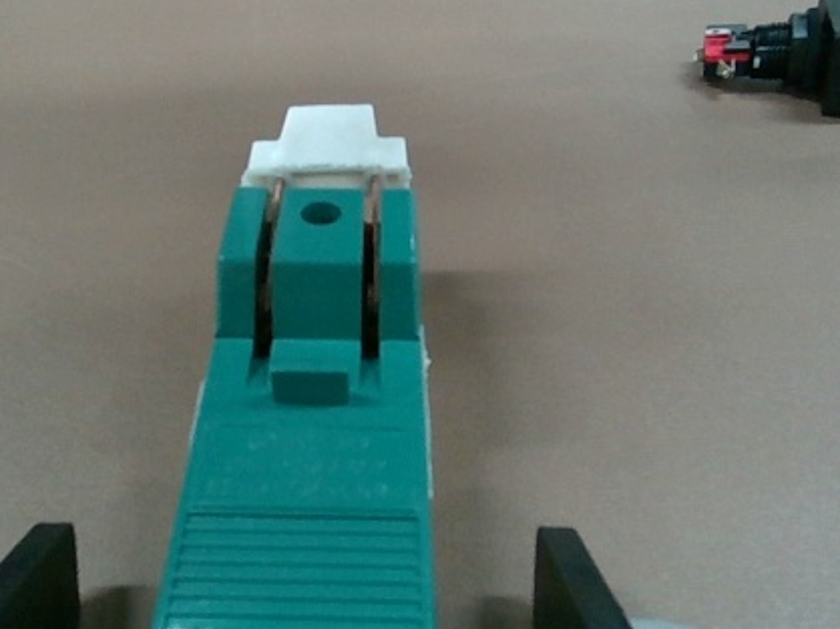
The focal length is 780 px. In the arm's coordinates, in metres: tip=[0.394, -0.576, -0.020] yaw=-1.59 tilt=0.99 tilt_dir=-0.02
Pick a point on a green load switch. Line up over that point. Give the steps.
Green load switch: at (308, 493)
Where the gripper would land: (307, 574)
Gap right in the image ≈ 0.002 m
Gap up in the image ≈ -0.009 m (measured in the arm's xy plane; from this camera angle, the point appears above the landing spot)
Image right, in the arm's axes = (cos(yaw), sin(yaw)) = (cos(-1.59), sin(-1.59)) = (-0.019, -1.000)
Image up, in the arm's axes = (-sin(yaw), cos(yaw)) = (1.000, -0.019)
Move = gap right * image right + gap up * image up = 0.002 * (-0.019, -1.000) + (-0.009) * (1.000, -0.019) = (-0.009, -0.002) m
New position = tip + move = (0.394, -0.576) + (-0.009, -0.002) = (0.385, -0.578) m
Distance to move = sqrt((-0.009)^2 + (-0.002)^2) = 0.009 m
Lined up before moving (within 0.02 m)? 0.009 < 0.02, so yes
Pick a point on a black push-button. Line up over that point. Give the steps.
Black push-button: at (800, 53)
Where the gripper would land: (307, 574)
Gap right in the image ≈ 0.186 m
Gap up in the image ≈ 0.202 m
Image right, in the arm's axes = (cos(yaw), sin(yaw)) = (cos(-1.59), sin(-1.59)) = (-0.019, -1.000)
Image up, in the arm's axes = (-sin(yaw), cos(yaw)) = (1.000, -0.019)
Move = gap right * image right + gap up * image up = 0.186 * (-0.019, -1.000) + 0.202 * (1.000, -0.019) = (0.198, -0.190) m
New position = tip + move = (0.394, -0.576) + (0.198, -0.190) = (0.592, -0.766) m
Distance to move = sqrt(0.198^2 + (-0.190)^2) = 0.274 m
Lined up before moving (within 0.02 m)? 0.274 >= 0.02, so no
